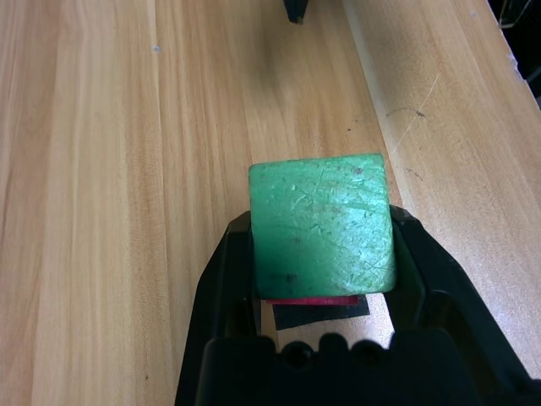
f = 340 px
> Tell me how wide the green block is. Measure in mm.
Looks like 40 mm.
